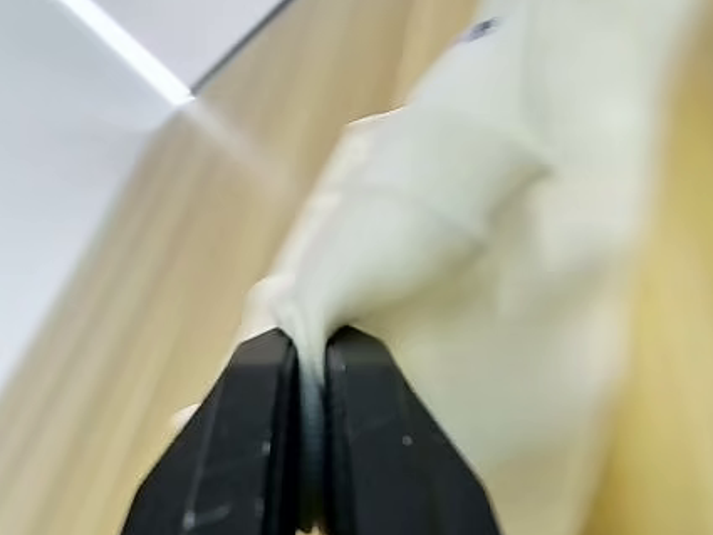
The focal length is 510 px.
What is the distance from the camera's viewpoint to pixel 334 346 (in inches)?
3.37

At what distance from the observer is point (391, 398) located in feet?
0.231

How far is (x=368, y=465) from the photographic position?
6.1cm

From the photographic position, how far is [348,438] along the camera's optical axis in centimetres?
6.4

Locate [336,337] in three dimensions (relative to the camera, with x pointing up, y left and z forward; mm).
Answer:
(-12, 4, 88)

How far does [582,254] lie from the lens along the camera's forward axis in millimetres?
182

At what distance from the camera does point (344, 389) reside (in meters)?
0.072

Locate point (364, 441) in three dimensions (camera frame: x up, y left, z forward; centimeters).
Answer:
(-2.2, -0.1, 6.3)

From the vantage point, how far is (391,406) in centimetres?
6.9

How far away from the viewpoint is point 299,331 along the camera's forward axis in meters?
0.085

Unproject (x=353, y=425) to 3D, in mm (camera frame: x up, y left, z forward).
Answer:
(-20, 1, 65)

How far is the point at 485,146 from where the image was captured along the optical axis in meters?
0.117
